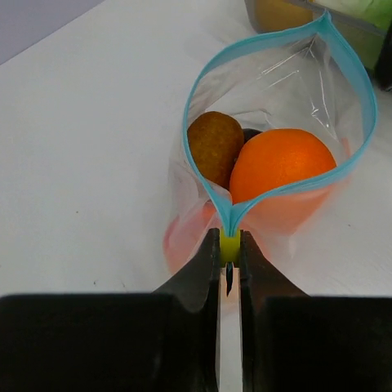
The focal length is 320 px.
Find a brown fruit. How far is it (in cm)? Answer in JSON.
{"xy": [215, 147], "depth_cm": 22.8}
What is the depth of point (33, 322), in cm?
3.1
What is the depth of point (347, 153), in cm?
32.6
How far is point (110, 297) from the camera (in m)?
0.033
